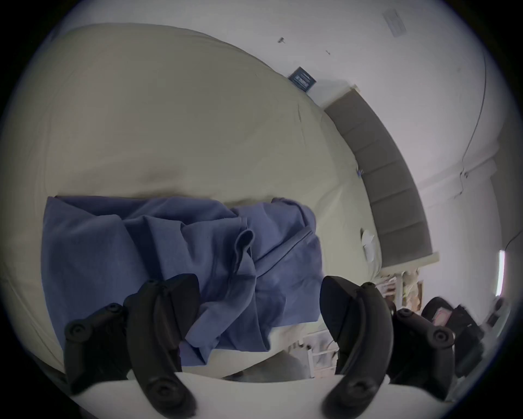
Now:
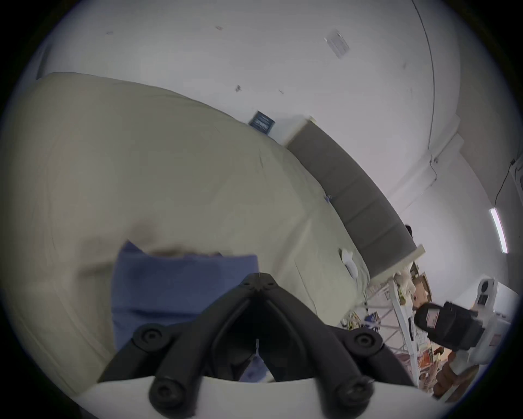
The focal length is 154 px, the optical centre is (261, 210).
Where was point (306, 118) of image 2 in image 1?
[350, 86]
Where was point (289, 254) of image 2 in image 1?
[316, 220]
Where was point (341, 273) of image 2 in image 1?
[359, 254]
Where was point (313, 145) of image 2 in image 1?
[354, 115]
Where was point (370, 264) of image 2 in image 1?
[385, 253]
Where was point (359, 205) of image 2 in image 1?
[389, 189]
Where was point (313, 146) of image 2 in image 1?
[354, 115]
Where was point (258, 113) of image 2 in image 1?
[300, 69]
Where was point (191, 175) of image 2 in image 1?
[223, 111]
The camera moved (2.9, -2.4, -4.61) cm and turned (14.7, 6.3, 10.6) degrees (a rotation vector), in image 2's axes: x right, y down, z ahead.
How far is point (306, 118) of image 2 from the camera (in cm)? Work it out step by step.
In image 1: (350, 86)
Lens distortion: too large to triangulate
Estimated depth ≈ 110.5 cm
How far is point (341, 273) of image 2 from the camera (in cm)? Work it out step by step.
In image 1: (359, 254)
Lens distortion: too large to triangulate
Estimated depth ≈ 51.3 cm
